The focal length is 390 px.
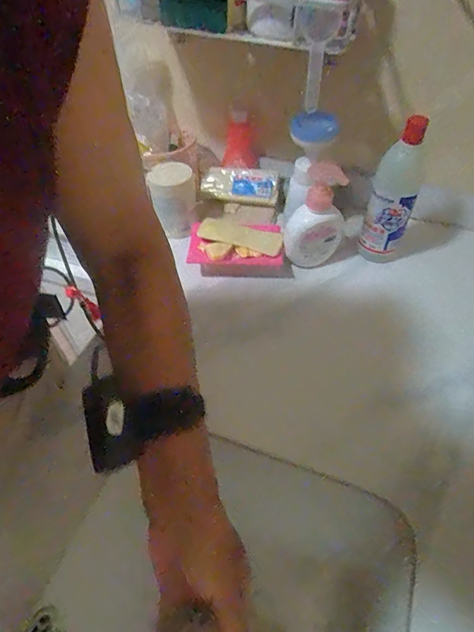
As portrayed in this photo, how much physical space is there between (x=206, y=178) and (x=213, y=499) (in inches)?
22.44

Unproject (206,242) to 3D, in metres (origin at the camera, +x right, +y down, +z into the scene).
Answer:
(-0.048, -0.114, 0.607)

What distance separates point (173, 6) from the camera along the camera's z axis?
47.9 centimetres

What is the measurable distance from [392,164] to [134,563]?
0.56m

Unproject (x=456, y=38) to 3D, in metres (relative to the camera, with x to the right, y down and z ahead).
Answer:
(0.248, -0.315, 0.445)

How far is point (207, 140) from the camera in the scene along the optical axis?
0.71 metres

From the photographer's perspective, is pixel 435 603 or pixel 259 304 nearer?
pixel 435 603

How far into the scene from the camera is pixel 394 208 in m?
0.55

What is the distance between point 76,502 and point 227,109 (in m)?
0.62

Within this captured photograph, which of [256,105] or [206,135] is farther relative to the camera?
[206,135]

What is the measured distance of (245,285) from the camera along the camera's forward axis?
61.2 centimetres

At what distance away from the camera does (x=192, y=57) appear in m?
0.66

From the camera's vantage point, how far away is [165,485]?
0.34 metres

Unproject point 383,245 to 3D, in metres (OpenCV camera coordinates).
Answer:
(0.222, -0.106, 0.594)

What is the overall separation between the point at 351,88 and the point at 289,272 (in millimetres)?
292

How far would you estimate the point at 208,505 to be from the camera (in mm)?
332

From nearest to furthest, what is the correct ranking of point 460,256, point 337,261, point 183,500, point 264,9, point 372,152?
point 183,500 → point 264,9 → point 372,152 → point 337,261 → point 460,256

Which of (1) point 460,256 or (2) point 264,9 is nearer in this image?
(2) point 264,9

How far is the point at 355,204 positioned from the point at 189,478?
0.46 meters

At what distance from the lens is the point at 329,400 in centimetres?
54.5

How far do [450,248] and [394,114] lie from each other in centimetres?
26.9

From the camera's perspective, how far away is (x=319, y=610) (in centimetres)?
40.6

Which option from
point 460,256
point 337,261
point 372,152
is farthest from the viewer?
point 460,256
